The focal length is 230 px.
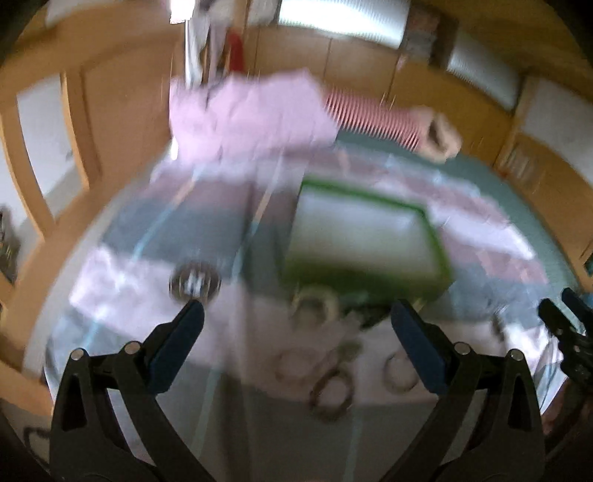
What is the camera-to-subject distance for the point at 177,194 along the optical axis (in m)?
0.447

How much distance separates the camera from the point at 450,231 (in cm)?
46.9

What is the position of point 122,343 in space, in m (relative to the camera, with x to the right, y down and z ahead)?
(-0.239, 0.148, 0.217)

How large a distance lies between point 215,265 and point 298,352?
182mm

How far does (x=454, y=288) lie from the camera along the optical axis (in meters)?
0.368

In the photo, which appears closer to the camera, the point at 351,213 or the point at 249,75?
the point at 351,213

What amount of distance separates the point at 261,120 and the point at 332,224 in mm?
363

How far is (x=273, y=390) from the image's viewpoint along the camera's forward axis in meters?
0.224

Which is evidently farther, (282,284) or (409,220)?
(409,220)

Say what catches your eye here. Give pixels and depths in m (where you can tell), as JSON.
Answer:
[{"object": "green tray", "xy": [365, 237], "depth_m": 0.434}, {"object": "pale bangle", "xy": [315, 297]}]

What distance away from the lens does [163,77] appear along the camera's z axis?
42.6 centimetres

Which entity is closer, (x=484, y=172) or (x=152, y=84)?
(x=152, y=84)

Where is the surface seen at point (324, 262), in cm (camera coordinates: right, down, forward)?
(3.6, 3.5, 29.1)

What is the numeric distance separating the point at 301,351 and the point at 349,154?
637 millimetres

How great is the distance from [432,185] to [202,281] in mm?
748

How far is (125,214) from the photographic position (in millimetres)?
382

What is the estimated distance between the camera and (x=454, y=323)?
312 mm

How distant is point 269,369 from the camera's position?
242 mm
